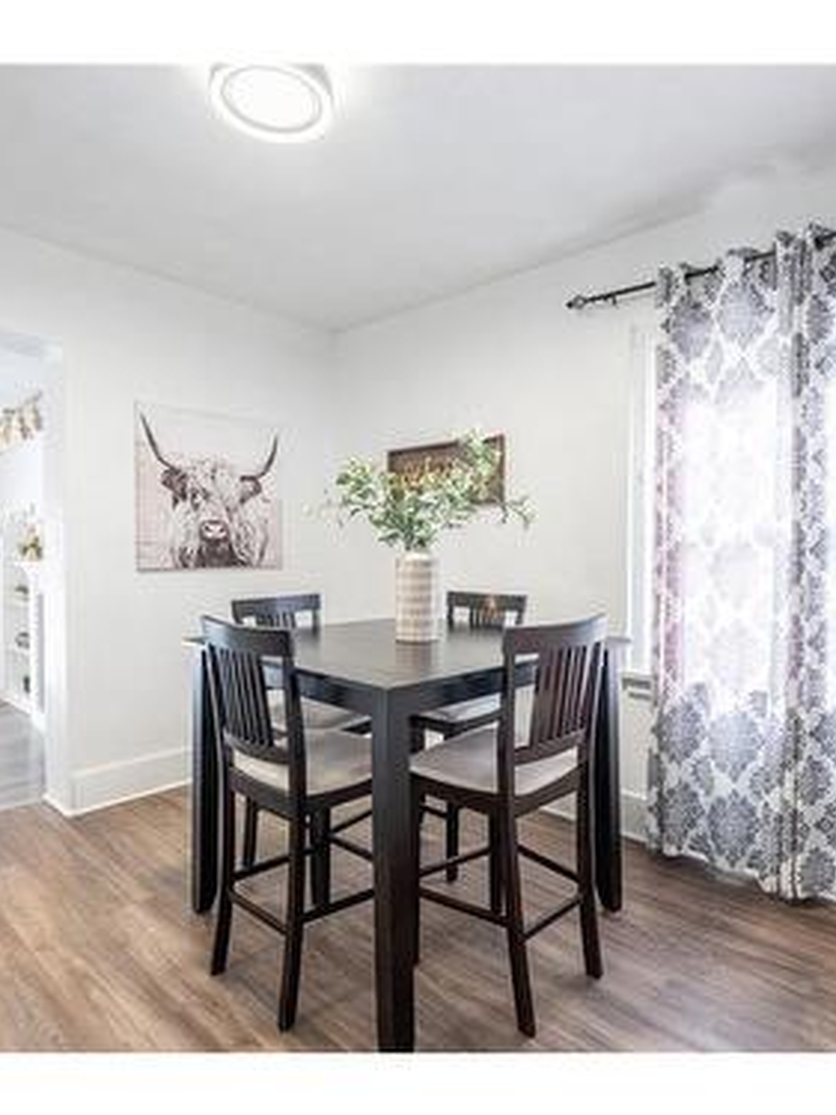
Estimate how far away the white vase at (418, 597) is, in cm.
226.0
